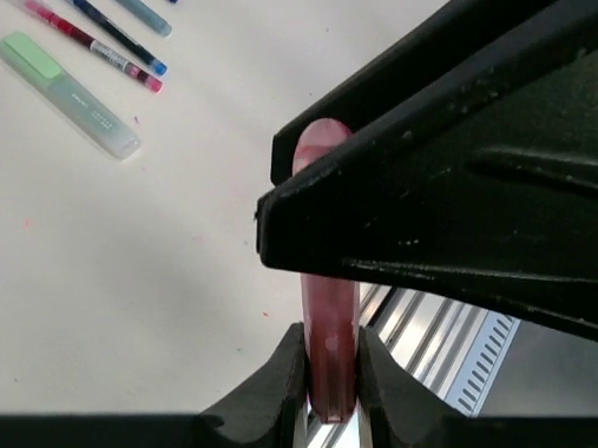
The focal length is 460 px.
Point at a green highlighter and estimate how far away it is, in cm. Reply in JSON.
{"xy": [24, 54], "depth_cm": 34.1}
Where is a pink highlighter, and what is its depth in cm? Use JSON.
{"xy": [330, 298], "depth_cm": 11.2}
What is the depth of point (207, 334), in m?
0.354
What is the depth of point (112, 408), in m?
0.314
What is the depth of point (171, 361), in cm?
33.8
